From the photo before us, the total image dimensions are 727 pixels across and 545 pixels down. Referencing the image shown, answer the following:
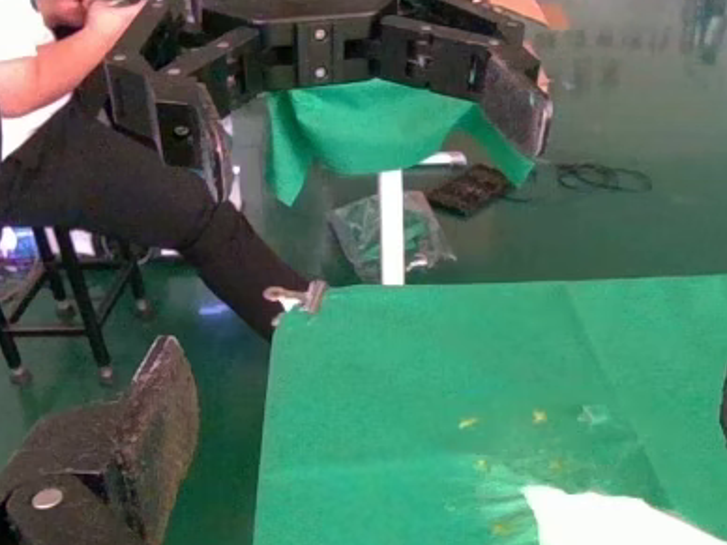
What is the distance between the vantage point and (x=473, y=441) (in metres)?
0.71

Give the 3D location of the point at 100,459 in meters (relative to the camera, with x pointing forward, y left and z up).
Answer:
(0.108, 0.035, -0.025)

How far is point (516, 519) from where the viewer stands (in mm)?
633

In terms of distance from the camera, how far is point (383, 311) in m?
0.89

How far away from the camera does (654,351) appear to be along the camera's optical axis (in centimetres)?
81.1

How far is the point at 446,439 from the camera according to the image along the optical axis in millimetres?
716

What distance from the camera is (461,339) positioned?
2.766ft

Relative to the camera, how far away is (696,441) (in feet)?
2.28

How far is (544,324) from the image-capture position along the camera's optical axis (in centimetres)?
85.8

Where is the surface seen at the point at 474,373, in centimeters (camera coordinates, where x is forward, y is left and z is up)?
(79.3, -11.0, -9.9)

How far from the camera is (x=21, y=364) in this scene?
1834mm
